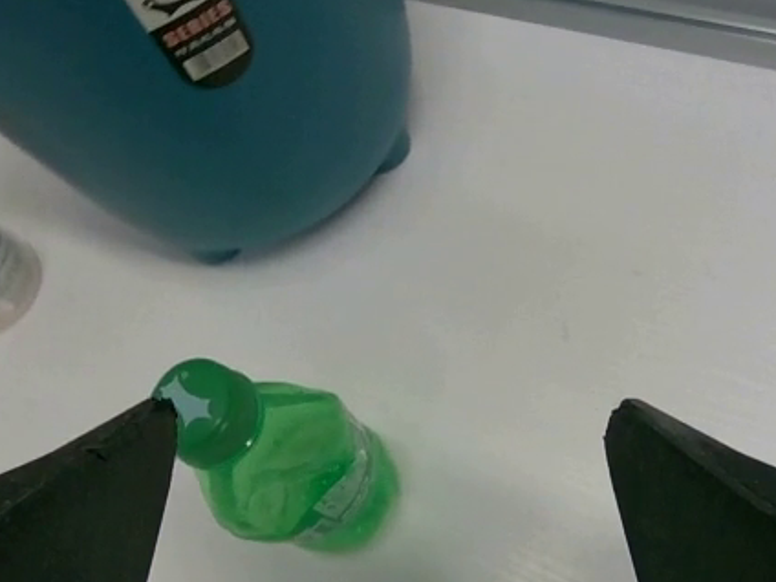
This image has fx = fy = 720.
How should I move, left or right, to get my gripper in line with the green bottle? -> Looks like left.
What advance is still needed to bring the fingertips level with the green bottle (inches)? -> Approx. 1.6 inches.
